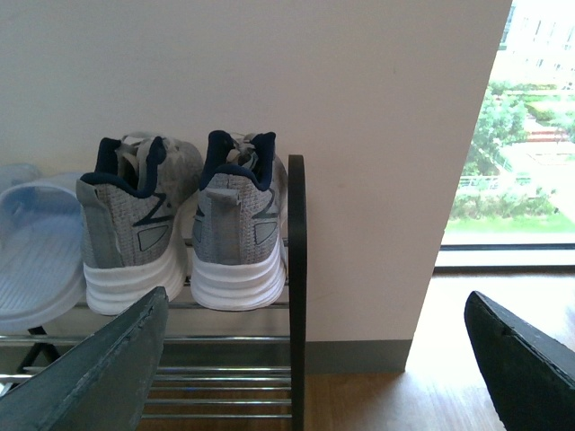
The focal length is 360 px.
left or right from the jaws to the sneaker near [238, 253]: left
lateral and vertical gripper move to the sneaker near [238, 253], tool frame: left 0.048 m, then down 0.098 m
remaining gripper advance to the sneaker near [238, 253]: 0.159 m
